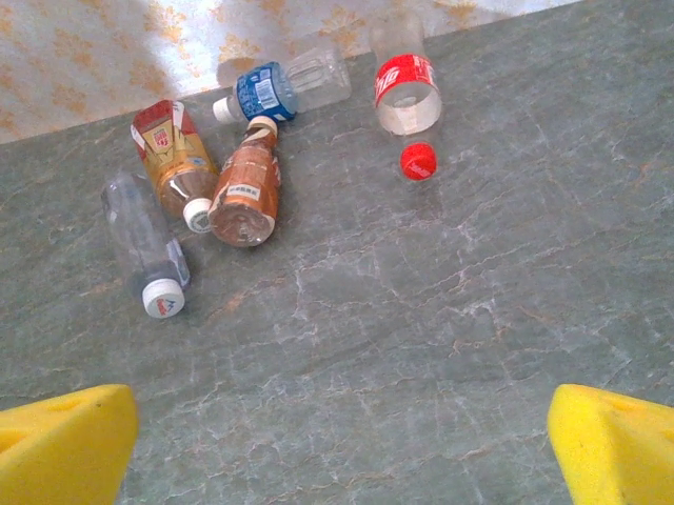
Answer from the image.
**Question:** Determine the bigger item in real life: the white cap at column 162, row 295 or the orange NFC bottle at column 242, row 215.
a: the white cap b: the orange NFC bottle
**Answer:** b

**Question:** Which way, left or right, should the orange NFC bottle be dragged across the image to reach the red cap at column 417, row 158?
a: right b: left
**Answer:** a

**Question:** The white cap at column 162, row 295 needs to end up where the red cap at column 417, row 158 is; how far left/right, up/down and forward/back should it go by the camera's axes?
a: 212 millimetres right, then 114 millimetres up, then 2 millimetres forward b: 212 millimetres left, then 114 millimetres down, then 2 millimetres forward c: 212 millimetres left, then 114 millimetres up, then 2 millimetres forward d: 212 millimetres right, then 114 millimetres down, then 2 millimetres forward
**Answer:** a

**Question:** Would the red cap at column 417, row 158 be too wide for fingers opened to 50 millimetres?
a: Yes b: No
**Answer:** b

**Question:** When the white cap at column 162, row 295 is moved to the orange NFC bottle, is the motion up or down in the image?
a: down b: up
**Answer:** b

